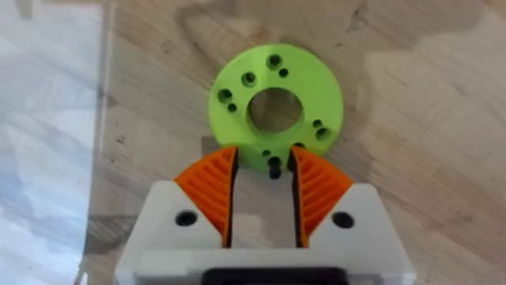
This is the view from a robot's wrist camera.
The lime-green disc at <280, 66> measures 9 cm across.
